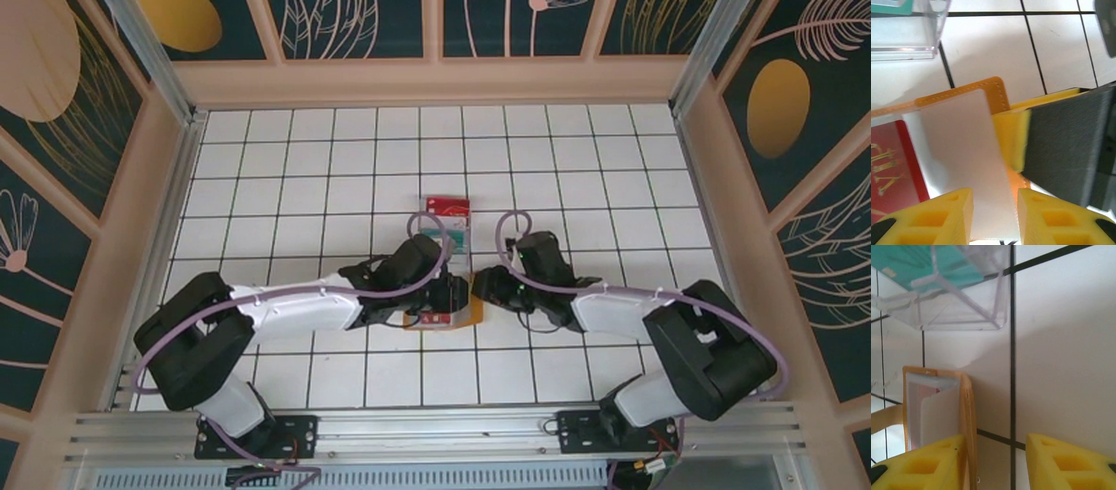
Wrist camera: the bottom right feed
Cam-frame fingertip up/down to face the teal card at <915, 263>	Up.
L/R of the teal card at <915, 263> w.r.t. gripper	Left.
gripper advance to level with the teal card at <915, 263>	7.3 cm.
